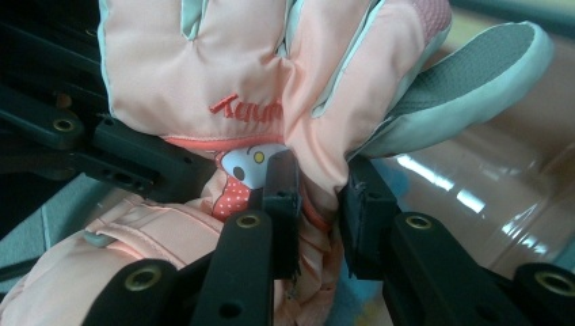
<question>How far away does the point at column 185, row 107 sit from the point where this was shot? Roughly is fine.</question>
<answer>About 10 centimetres.</answer>
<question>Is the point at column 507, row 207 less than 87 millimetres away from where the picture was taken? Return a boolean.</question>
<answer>False</answer>
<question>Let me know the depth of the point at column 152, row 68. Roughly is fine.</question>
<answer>About 10 centimetres.</answer>
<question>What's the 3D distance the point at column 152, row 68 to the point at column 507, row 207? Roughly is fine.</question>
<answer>About 20 centimetres.</answer>
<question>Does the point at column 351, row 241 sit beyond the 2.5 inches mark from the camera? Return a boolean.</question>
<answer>True</answer>
